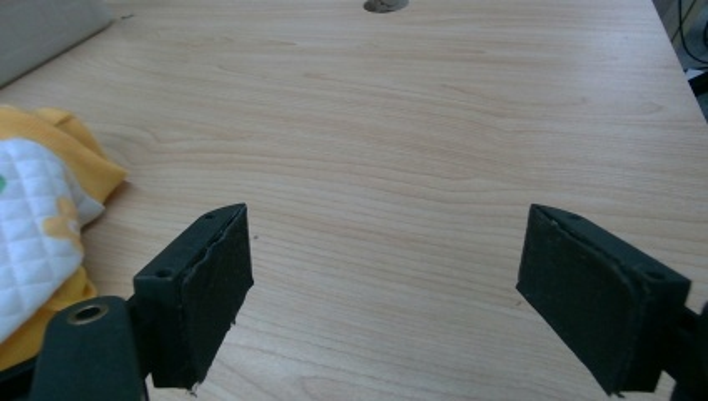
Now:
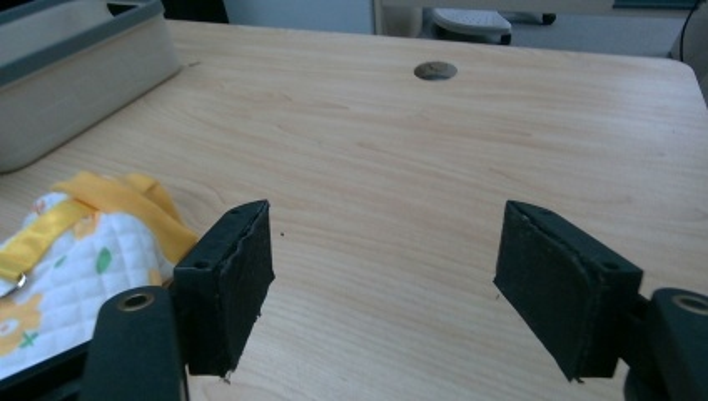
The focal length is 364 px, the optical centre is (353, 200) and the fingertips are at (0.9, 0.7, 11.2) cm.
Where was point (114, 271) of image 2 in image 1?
[11, 198]
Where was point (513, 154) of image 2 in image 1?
[467, 70]
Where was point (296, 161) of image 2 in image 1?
[238, 96]
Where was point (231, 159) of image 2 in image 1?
[167, 101]
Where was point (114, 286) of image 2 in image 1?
[10, 213]
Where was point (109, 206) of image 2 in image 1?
[5, 132]
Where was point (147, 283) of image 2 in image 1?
[56, 213]
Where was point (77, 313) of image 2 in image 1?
out of view
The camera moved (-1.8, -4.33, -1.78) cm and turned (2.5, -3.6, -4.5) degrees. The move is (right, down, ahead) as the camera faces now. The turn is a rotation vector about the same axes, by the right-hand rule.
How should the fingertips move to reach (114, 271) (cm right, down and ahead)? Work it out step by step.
Match in image 1: (11, 198)
Lens distortion: small
With the camera's turn undone = (11, 198) rotated by (-2.5, 3.6, 4.5) degrees = (52, 189)
Disparity in y = 189 − 271 = -82 px
Pixels from centre = 189 − 200 = -11 px
Depth = (focal length × move down − pixels from centre × move ahead) ÷ disparity = (364 × (-4.33) − (-11) × (-1.78)) ÷ (-82) = (-1576.12 − 19.58) ÷ (-82) = -1595.7 ÷ (-82) = 19.5 cm
Right of the camera = (x − centre x) × depth ÷ focal length = (114 − 353) × 19.5 ÷ 364 = -12.8 cm
Down from the camera = (y − centre y) × depth ÷ focal length = (271 − 200) × 19.5 ÷ 364 = 3.8 cm
From the fingertips = (right, down, depth) − fingertips = (-12.8, 3.8, 19.5) − (0.9, 0.7, 11.2) = (-13.7, 3.1, 8.3) cm
Between the fingers? no
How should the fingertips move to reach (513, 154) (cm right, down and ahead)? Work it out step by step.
Match in image 1: (467, 70)
Lens distortion: small
With the camera's turn undone = (467, 70) rotated by (-2.5, 3.6, 4.5) degrees = (500, 95)
Disparity in y = 95 − 154 = -59 px
Pixels from centre = 95 − 200 = -105 px
Depth = (focal length × move down − pixels from centre × move ahead) ÷ disparity = (364 × (-4.33) − (-105) × (-1.78)) ÷ (-59) = (-1576.12 − 186.9) ÷ (-59) = -1763.02 ÷ (-59) = 29.9 cm
Right of the camera = (x − centre x) × depth ÷ focal length = (513 − 353) × 29.9 ÷ 364 = 13.1 cm
Down from the camera = (y − centre y) × depth ÷ focal length = (154 − 200) × 29.9 ÷ 364 = -3.8 cm
From the fingertips = (right, down, depth) − fingertips = (13.1, -3.8, 29.9) − (0.9, 0.7, 11.2) = (12.2, -4.5, 18.7) cm
Between the fingers? no
